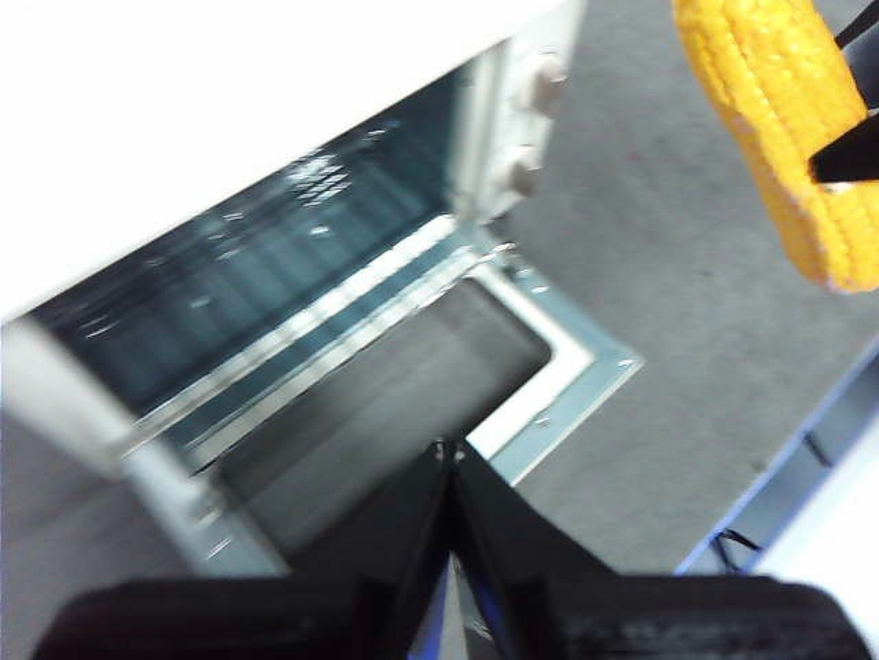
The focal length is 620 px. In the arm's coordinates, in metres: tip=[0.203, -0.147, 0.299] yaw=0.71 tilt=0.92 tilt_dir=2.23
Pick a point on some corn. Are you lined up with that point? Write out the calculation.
Corn: at (771, 68)
Spot straight below the gripper: (424, 642)
Gap right in the image: about 0.102 m
Gap up in the image: about 0.135 m
Image right, in the arm's axes = (cos(yaw), sin(yaw)) = (cos(0.71), sin(0.71)) = (0.758, 0.652)
Image up, in the arm's axes = (-sin(yaw), cos(yaw)) = (-0.652, 0.758)
Move = gap right * image right + gap up * image up = 0.102 * (0.758, 0.652) + 0.135 * (-0.652, 0.758) = (-0.011, 0.169) m
Goal = tip + move = (0.203, -0.147) + (-0.011, 0.169) = (0.192, 0.022) m
Length of the move = sqrt((-0.011)^2 + 0.169^2) = 0.169 m
Lined up (within 0.02 m)? 0.169 >= 0.02, so no
